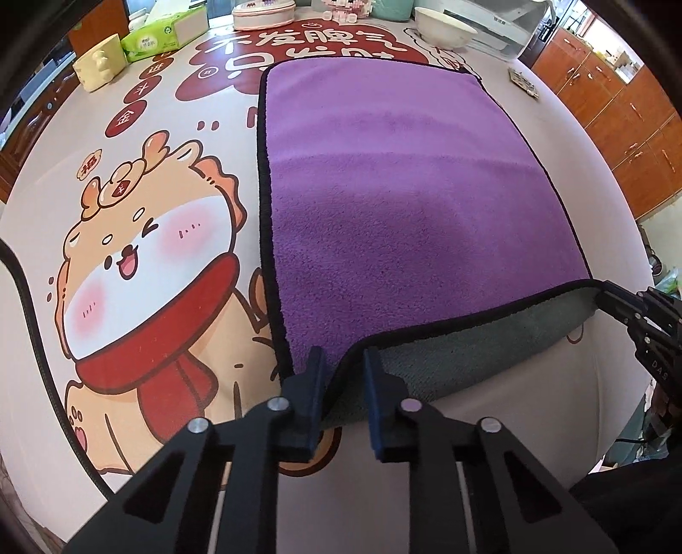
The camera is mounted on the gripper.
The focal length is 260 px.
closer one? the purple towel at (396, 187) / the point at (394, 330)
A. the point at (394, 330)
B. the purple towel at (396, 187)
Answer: A.
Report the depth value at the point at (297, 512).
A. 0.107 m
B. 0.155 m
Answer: A.
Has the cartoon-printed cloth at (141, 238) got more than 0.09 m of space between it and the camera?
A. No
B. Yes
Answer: B.
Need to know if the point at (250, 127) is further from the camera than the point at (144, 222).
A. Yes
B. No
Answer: A.
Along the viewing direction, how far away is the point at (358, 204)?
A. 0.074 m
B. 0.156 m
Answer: B.
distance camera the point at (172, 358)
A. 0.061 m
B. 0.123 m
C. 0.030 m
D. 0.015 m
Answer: B.
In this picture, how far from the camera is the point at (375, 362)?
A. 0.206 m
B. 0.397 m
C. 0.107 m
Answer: C.
